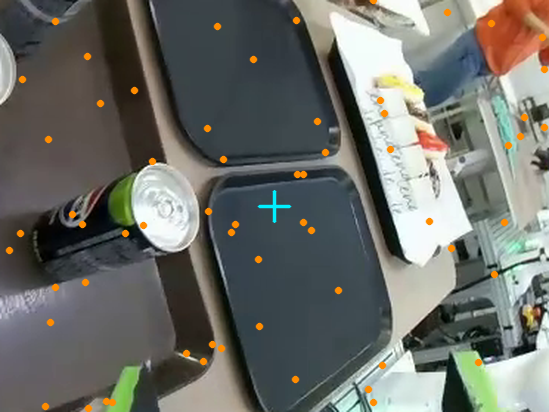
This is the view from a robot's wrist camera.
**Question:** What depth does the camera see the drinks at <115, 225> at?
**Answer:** ~11.2 in.

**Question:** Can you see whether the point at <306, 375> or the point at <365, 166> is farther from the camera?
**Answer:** The point at <365, 166>.

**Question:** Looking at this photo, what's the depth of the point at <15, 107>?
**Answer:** ~14.1 in.

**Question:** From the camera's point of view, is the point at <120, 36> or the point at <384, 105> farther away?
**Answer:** The point at <384, 105>.

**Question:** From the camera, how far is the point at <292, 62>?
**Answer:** ~28.3 in.

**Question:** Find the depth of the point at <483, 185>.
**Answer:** ~99.2 in.

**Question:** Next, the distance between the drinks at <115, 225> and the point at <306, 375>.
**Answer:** ~13.8 in.

